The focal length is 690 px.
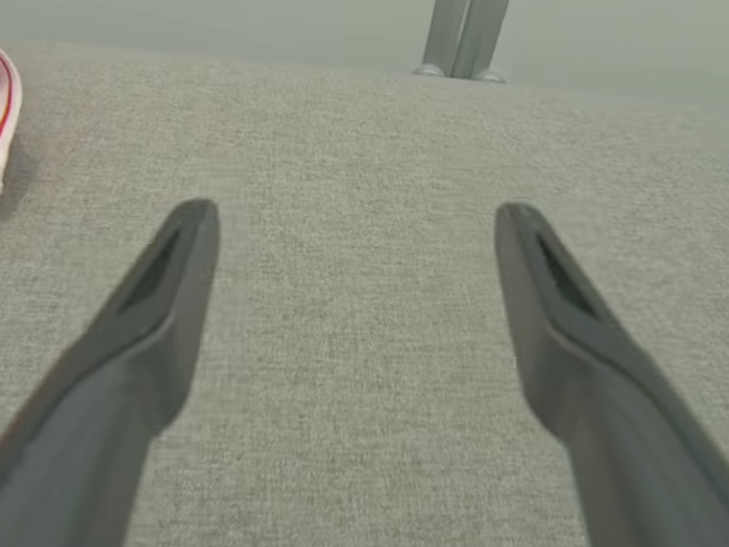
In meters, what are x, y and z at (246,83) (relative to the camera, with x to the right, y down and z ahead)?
(-0.065, -0.103, 0.363)

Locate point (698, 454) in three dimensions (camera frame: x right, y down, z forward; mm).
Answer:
(32, 17, 69)

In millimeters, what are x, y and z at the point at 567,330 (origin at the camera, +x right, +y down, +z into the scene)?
(23, 6, 82)

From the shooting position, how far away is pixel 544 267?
93mm

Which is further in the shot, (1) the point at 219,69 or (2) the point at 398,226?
(1) the point at 219,69

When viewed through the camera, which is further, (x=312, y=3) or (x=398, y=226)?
(x=312, y=3)

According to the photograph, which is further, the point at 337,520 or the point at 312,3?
the point at 312,3

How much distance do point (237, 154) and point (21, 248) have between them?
0.328 feet

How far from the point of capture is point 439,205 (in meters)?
0.293

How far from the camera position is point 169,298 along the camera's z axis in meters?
0.083

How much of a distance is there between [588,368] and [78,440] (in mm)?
54

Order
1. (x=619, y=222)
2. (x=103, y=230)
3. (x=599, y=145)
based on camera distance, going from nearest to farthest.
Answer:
(x=103, y=230) < (x=619, y=222) < (x=599, y=145)

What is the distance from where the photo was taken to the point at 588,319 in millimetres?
84

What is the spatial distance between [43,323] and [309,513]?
10.2 centimetres

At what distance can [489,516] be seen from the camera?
0.640 ft

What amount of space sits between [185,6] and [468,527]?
0.596 metres

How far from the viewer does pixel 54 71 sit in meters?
0.338

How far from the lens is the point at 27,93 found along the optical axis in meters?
0.317

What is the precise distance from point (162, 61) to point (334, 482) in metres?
0.273

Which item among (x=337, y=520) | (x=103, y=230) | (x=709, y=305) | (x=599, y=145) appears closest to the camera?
(x=337, y=520)

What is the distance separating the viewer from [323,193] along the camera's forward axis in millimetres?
285

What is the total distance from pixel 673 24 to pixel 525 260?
2.419ft

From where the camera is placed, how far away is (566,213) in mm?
304
